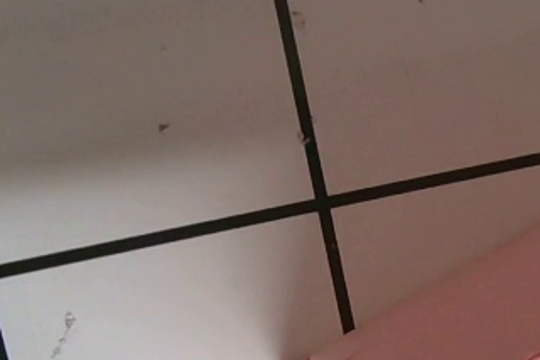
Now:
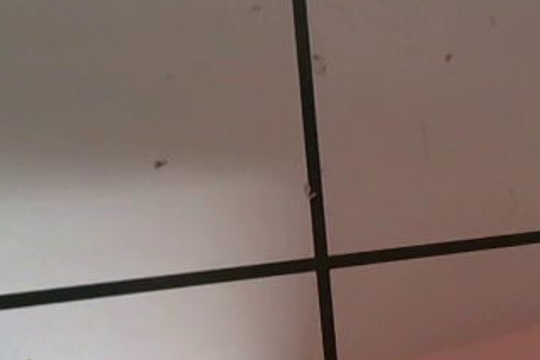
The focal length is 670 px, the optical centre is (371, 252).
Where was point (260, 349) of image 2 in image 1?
[274, 287]
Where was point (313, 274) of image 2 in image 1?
[315, 215]
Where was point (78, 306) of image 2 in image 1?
[106, 262]
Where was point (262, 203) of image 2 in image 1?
[260, 154]
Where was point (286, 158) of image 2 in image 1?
[277, 110]
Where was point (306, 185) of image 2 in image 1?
[299, 133]
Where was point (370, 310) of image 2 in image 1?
[373, 243]
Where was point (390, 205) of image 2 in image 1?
[381, 144]
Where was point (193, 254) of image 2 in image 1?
[202, 206]
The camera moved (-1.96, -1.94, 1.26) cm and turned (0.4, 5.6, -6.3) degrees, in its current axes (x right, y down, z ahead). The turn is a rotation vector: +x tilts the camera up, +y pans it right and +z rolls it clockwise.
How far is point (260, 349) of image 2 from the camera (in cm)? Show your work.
Same point in image 1: (274, 287)
Lens distortion: small
Corrected for the turn = (274, 287) rotated by (-0.4, -5.6, 6.3) degrees = (202, 278)
Disparity in y = 278 - 349 = -71 px
Pixels from centre = 278 - 252 = 26 px
Depth = (focal length * move down - pixels from centre * move ahead) / disparity = (670 * (-1.94) - 26 * 1.26) / (-71) = (-1299.8 - 32.76) / (-71) = -1332.56 / (-71) = 18.8 cm
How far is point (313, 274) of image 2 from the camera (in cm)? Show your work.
Same point in image 1: (315, 215)
Lens distortion: small
Corrected for the turn = (315, 215) rotated by (-0.4, -5.6, 6.3) degrees = (253, 210)
Disparity in y = 210 - 274 = -64 px
Pixels from centre = 210 - 252 = -42 px
Depth = (focal length * move down - pixels from centre * move ahead) / disparity = (670 * (-1.94) - (-42) * 1.26) / (-64) = (-1299.8 - (-52.92)) / (-64) = -1246.88 / (-64) = 19.5 cm
